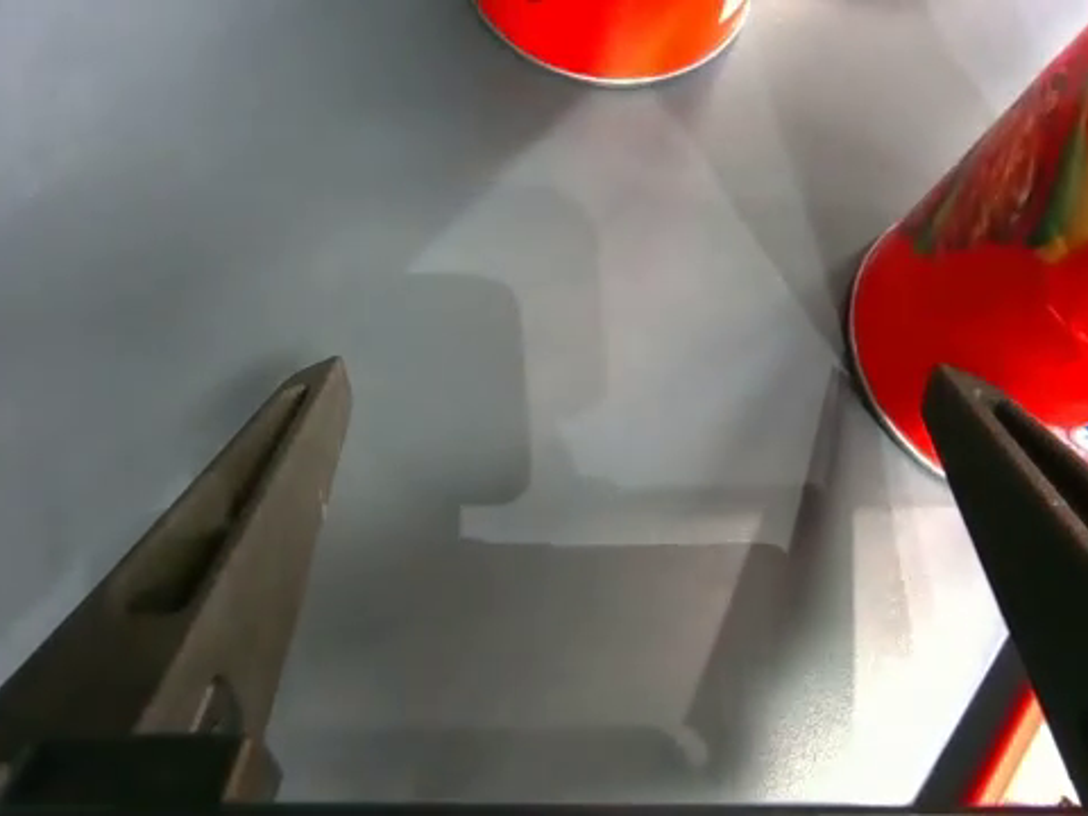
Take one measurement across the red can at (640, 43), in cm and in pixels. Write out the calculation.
Physical size: about 4.9 cm
Edge pixels: (508, 43), (728, 43)
Size in the image = 728 - 508 = 220 px
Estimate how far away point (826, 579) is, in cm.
13.6
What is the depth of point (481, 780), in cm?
12.2
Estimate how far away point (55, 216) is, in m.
0.15
